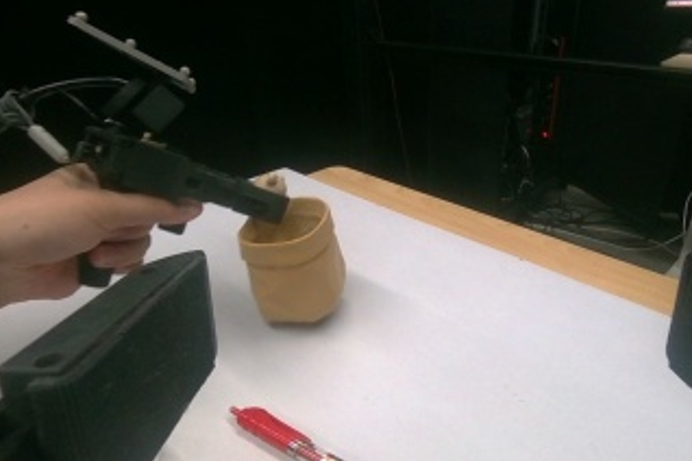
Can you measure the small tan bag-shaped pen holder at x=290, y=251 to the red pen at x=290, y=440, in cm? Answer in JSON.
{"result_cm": 12.8}
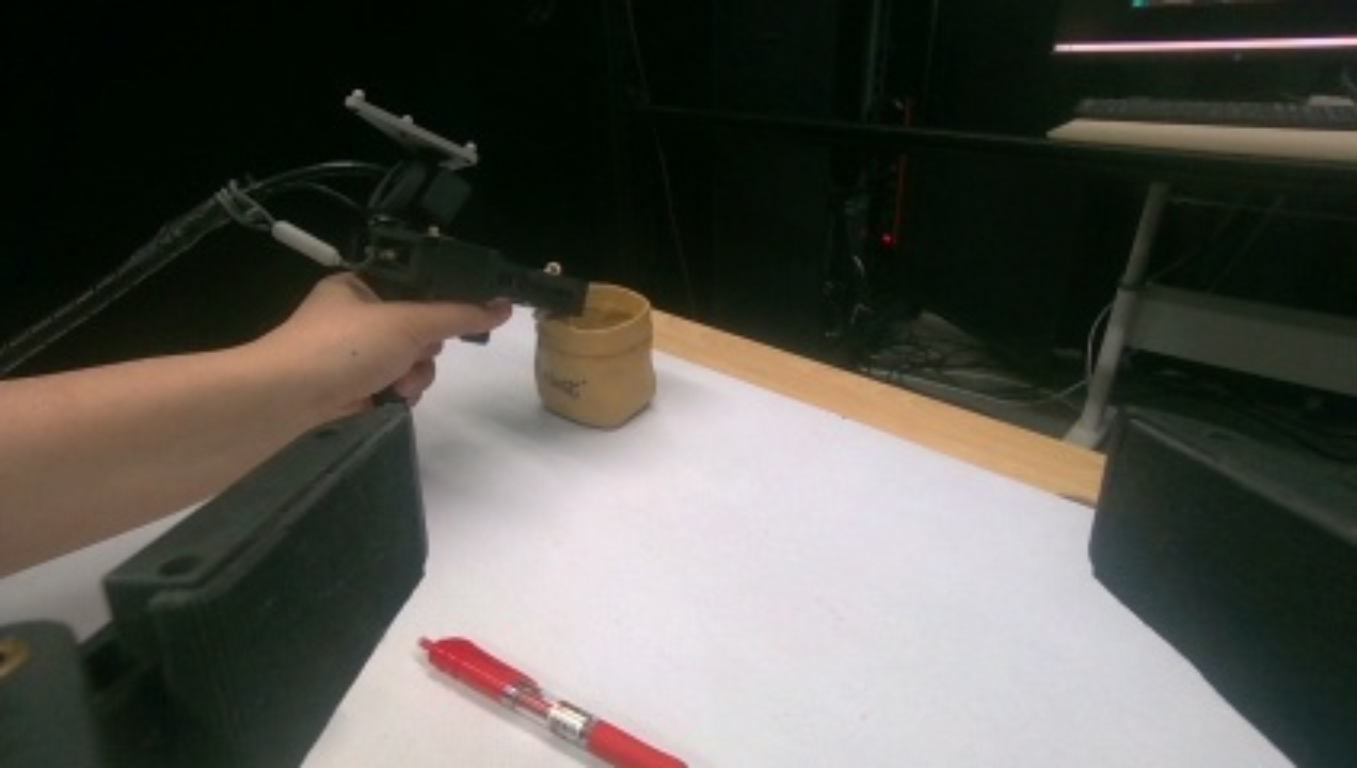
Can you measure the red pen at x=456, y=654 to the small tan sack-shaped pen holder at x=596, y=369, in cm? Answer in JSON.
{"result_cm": 20.8}
